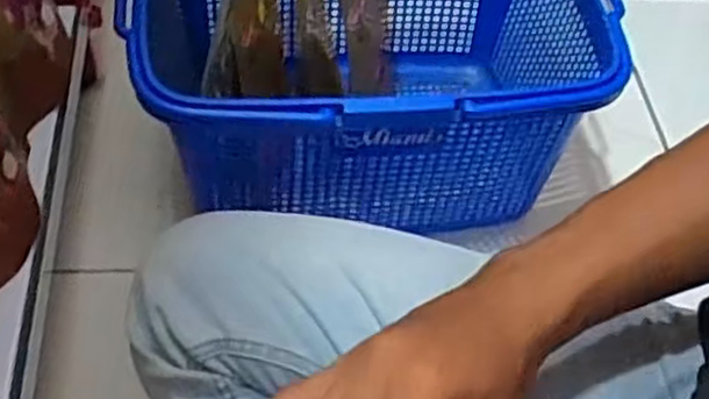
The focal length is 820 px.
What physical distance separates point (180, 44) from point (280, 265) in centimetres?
39.0

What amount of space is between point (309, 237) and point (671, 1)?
736mm

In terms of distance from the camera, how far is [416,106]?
603mm

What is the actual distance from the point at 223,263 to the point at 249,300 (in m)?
0.031

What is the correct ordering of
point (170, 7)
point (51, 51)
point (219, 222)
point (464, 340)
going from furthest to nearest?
point (170, 7), point (51, 51), point (219, 222), point (464, 340)

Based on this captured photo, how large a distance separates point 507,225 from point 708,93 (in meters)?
0.526

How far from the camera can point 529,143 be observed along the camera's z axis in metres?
0.707

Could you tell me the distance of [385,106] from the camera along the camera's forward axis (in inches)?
23.70

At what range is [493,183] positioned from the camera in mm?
742

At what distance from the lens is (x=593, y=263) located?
447 millimetres

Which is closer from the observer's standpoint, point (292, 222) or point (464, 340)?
point (464, 340)

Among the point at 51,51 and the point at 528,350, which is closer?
the point at 528,350

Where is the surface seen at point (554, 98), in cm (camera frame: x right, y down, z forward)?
(15.2, -7.7, 62.3)

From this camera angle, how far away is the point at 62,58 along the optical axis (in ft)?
2.424

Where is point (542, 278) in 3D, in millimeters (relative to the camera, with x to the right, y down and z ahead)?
(98, 41, 439)

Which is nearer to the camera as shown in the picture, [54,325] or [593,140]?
[54,325]

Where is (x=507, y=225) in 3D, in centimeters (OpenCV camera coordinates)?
(14.6, 2.3, 79.4)

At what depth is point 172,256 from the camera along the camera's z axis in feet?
1.830

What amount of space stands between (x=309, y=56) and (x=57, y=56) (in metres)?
0.272

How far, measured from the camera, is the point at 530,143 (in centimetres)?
70.7

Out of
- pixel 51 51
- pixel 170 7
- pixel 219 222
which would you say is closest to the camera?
pixel 219 222

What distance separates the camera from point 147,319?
55.2cm

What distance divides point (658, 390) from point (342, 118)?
27.5 cm
